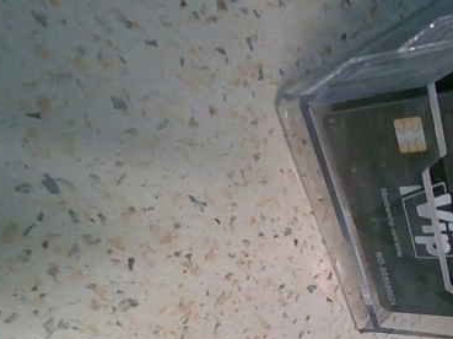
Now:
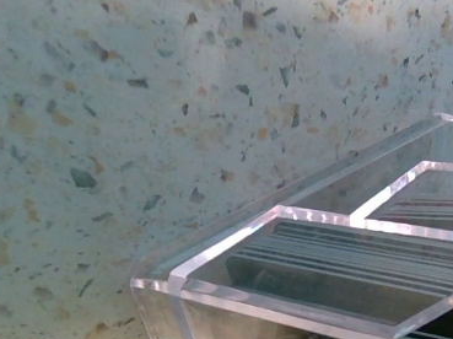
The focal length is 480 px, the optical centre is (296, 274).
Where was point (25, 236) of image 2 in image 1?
[84, 137]
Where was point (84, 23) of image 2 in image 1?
[117, 5]
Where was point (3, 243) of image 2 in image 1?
[71, 140]
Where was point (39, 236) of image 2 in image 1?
[92, 138]
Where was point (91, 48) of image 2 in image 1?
[122, 20]
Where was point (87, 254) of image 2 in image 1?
[122, 155]
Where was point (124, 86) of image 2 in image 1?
[142, 45]
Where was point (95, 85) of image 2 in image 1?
[124, 43]
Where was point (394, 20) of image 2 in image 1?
[330, 6]
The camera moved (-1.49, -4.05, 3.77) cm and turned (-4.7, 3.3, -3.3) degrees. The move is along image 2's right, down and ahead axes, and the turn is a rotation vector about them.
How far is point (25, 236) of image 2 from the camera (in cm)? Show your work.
Match in image 1: (84, 137)
Lens distortion: small
Without the rotation = (84, 137) rotated by (4.7, -3.3, 3.3) degrees = (53, 75)
Parallax in y = 75 − 236 = -161 px
Pixels from centre = 75 − 274 = -199 px
Depth = (focal length × move down − pixels from centre × move ahead) / parallax = (480 × (-4.05) − (-199) × 3.77) / (-161) = (-1944 − (-750.23)) / (-161) = -1193.77 / (-161) = 7.4 cm
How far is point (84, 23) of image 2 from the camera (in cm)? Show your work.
Match in image 1: (117, 5)
Lens distortion: small
Without the rotation = (117, 5) rotated by (4.7, -3.3, 3.3) degrees = (93, -68)
Parallax in y = -68 − 23 = -91 px
Pixels from centre = -68 − 274 = -342 px
Depth = (focal length × move down − pixels from centre × move ahead) / parallax = (480 × (-4.05) − (-342) × 3.77) / (-91) = (-1944 − (-1289.34)) / (-91) = -654.66 / (-91) = 7.2 cm
